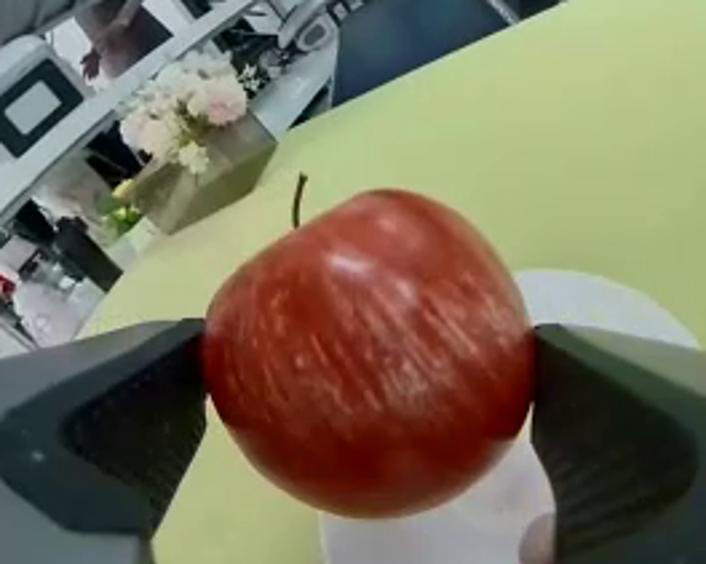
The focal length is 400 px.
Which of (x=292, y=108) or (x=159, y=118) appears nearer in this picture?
(x=159, y=118)

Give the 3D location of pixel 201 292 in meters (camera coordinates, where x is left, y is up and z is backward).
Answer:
(0.155, -0.016, -0.419)

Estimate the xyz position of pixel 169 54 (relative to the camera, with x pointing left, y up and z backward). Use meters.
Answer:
(0.508, 0.573, -0.907)

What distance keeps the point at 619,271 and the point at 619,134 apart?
0.095 m

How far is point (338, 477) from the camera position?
0.268 feet

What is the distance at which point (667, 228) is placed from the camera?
6.18 inches

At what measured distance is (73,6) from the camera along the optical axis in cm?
111.3

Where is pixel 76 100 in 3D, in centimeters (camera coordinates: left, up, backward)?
(68.8, 39.0, -80.7)

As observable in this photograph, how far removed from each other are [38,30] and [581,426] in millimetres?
1770

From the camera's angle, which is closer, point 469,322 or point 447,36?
point 469,322

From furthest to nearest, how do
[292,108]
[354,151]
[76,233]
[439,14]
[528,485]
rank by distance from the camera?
1. [292,108]
2. [76,233]
3. [439,14]
4. [354,151]
5. [528,485]

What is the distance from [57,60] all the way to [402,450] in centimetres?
113.0

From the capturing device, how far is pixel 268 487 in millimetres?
220

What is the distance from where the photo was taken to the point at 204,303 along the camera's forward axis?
1.319ft

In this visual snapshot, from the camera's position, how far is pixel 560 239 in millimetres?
196

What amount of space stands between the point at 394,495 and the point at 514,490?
74mm

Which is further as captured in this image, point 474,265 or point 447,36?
point 447,36

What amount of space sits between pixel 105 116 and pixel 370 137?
0.767 m

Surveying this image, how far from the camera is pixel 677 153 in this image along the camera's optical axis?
0.168 meters

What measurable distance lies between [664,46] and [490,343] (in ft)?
0.917

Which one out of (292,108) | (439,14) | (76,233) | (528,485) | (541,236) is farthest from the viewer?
(292,108)

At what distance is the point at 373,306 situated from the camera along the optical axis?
2.84 inches

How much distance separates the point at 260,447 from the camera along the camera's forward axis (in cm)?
8.5
